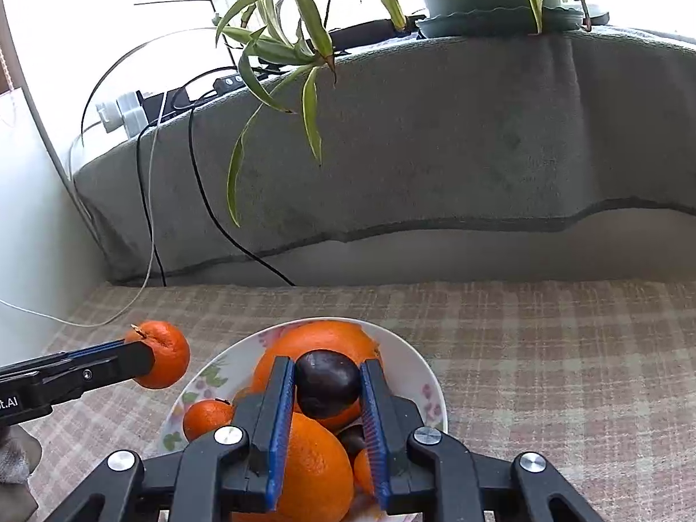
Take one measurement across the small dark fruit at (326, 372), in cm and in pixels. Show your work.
Actual size ≈ 2.3 cm
Edges: (324, 349), (331, 416)
Size in pixels = √((331 − 324)² + (416 − 349)²) = 67 px
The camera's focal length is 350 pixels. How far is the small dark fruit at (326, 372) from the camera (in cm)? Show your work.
Depth = focal length × actual size ÷ size in pixels = 350 × 2.3 ÷ 67 = 12.0 cm
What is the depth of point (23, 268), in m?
0.398
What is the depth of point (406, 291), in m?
0.298
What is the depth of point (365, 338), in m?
0.189
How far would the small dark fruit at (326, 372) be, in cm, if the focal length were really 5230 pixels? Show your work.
Depth = focal length × actual size ÷ size in pixels = 5230 × 2.3 ÷ 67 = 179.5 cm
